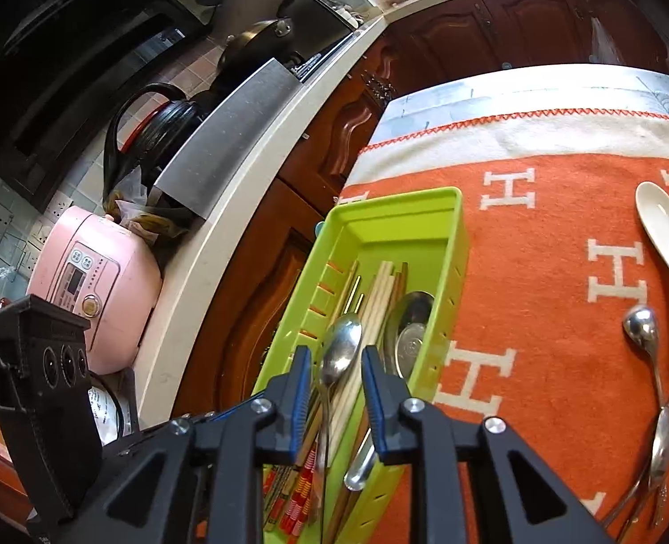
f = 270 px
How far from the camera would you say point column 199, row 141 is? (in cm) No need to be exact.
approx. 31cm
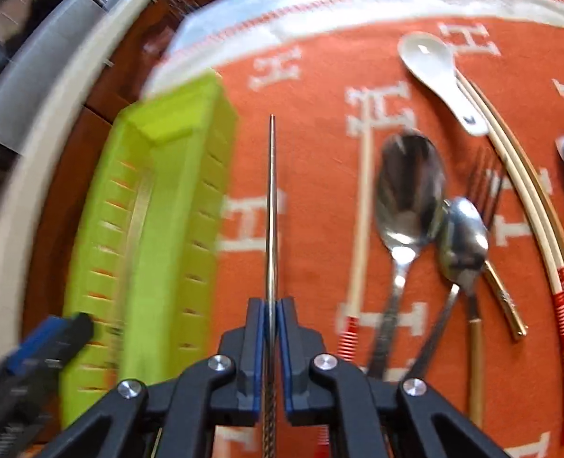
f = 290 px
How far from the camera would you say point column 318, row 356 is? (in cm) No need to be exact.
approx. 8cm
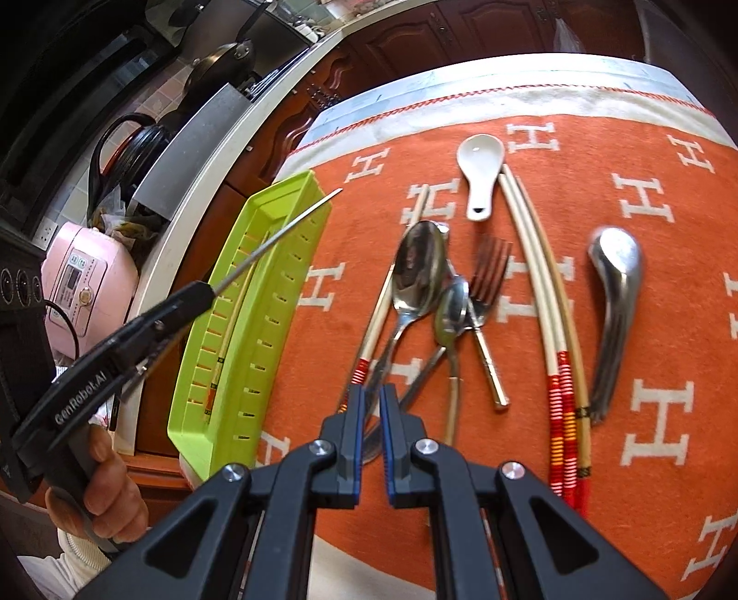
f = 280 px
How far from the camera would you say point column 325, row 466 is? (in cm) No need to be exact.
approx. 7cm
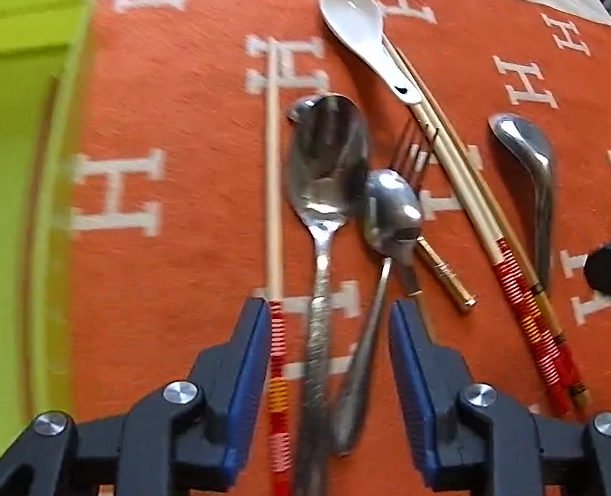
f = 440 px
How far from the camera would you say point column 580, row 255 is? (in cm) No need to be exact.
approx. 23cm
